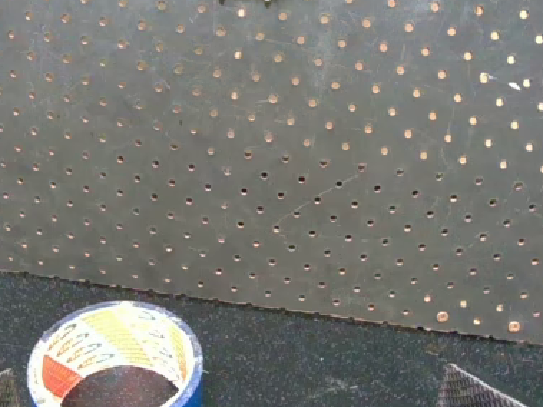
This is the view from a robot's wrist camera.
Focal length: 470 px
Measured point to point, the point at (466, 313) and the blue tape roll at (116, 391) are twenty-five centimetres apart.
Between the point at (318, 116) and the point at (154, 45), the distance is twelve centimetres.
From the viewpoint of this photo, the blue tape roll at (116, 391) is twenty-eight centimetres away.
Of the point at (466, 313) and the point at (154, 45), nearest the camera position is the point at (154, 45).
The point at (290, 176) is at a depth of thirty-three centimetres.
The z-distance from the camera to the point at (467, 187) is thirty-two centimetres.
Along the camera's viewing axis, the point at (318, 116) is thirty-one centimetres out.
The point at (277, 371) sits thirty centimetres from the camera.
